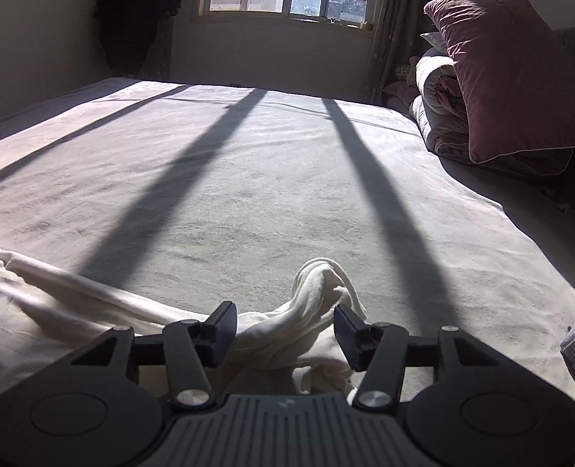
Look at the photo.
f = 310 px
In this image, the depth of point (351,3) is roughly 1.86 m.
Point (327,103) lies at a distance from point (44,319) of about 1.15 m.
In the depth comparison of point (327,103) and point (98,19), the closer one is point (327,103).
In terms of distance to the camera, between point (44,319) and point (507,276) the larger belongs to point (507,276).
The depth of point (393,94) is 1.72 m.
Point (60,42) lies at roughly 1.27 m from the camera.
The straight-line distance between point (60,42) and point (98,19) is 0.40 m.
